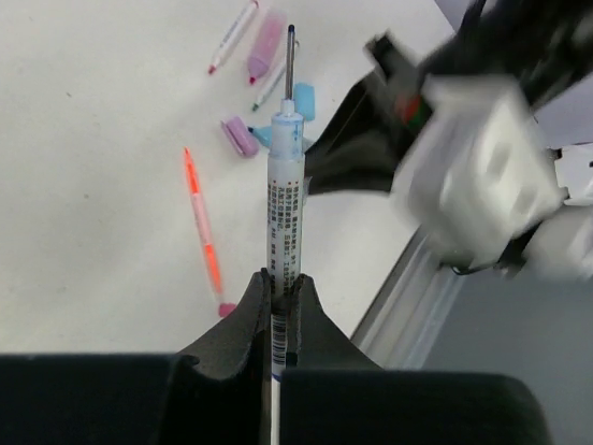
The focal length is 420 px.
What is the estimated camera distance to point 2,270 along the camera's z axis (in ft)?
1.01

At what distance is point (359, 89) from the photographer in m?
0.25

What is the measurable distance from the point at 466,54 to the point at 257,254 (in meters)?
0.28

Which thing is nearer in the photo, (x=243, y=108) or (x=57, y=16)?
(x=57, y=16)

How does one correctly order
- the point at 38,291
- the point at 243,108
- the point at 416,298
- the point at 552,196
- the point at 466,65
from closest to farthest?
the point at 552,196 → the point at 466,65 → the point at 38,291 → the point at 243,108 → the point at 416,298

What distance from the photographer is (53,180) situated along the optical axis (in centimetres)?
33.6

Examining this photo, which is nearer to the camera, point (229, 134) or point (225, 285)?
point (225, 285)

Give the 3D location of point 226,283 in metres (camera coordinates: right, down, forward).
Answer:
(-0.066, 0.057, 0.394)

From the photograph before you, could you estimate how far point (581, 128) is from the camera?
72.6 centimetres

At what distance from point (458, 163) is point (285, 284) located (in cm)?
6.5

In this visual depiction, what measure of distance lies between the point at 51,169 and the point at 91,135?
0.04 meters

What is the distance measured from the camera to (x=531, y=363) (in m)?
0.62

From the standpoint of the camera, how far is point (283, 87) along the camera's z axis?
18.66 inches

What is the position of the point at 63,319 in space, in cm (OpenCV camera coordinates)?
(-17.8, 7.4, 32.0)

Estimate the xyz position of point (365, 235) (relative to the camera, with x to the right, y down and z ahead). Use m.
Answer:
(0.082, 0.016, 0.495)

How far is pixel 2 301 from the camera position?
303 millimetres

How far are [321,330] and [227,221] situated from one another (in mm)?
322

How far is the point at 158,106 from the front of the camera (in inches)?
15.55

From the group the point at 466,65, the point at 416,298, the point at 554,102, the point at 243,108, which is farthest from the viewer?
the point at 554,102

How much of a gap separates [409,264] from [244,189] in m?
0.23

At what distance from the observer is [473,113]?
13.5 cm

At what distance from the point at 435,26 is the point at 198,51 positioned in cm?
41.5

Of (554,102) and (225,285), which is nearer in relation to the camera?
(225,285)
